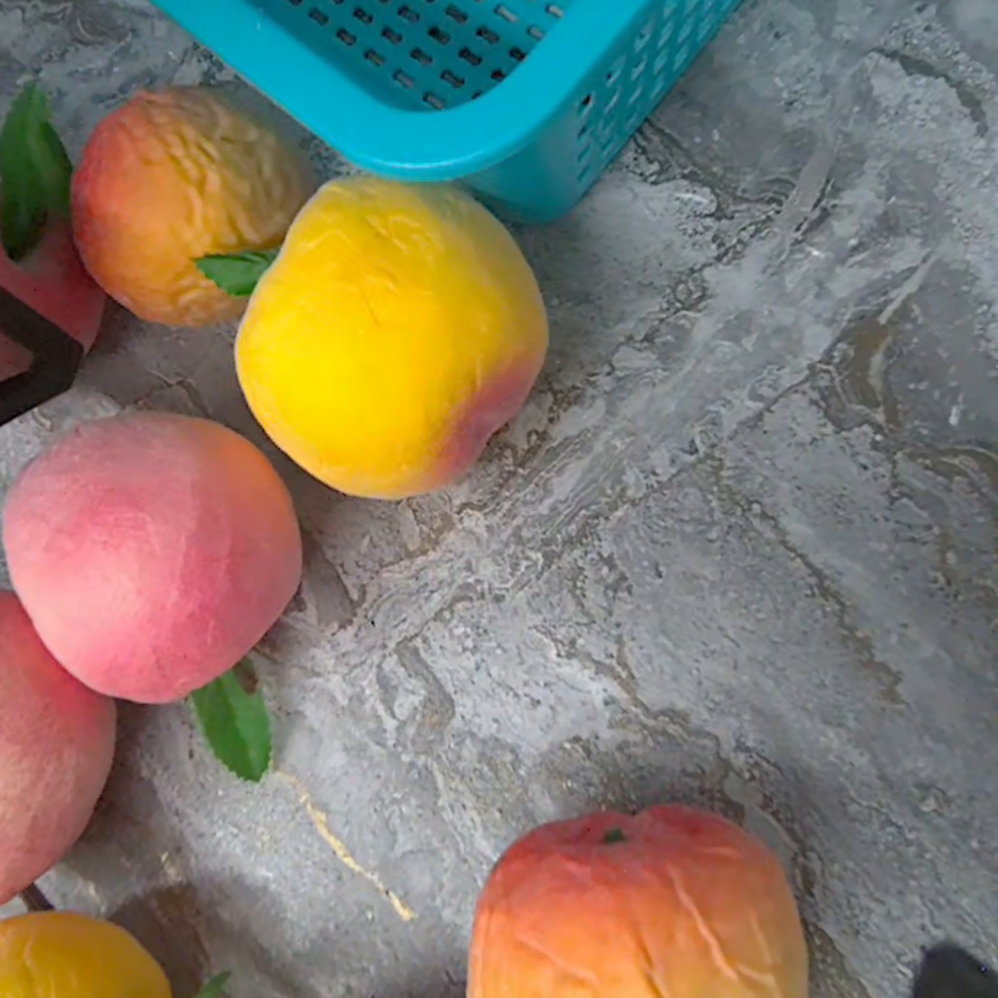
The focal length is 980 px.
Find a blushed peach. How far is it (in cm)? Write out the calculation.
Position in the image: (154, 549)
Opposite edges: (33, 617), (281, 477)
Apparent size = sqrt((281 - 33)**2 + (617 - 477)**2) = 285 px
True size ~ 6.9 cm
Distance from the camera = focal length * true size / apparent size = 980 * 6.9 / 285 = 23.7 cm
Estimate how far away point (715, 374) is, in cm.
27.3
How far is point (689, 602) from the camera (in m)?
0.259
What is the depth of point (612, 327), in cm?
28.7
